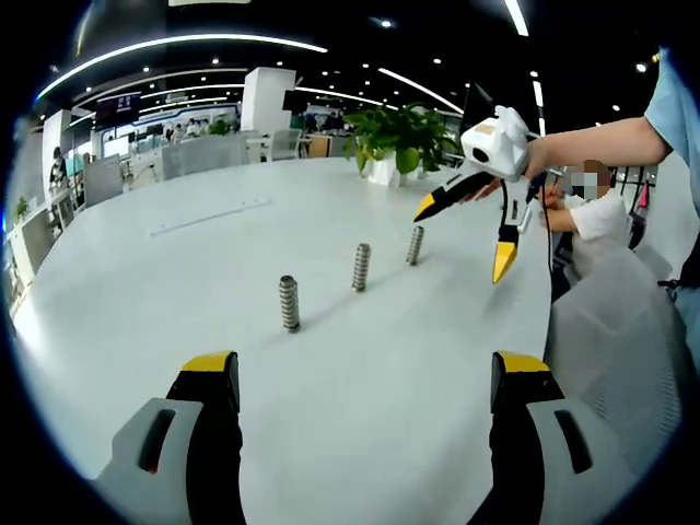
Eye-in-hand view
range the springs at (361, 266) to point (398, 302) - 0.059 metres
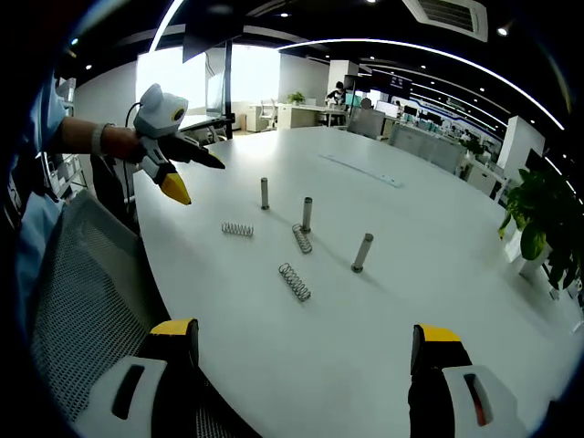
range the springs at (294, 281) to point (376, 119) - 2.539 metres
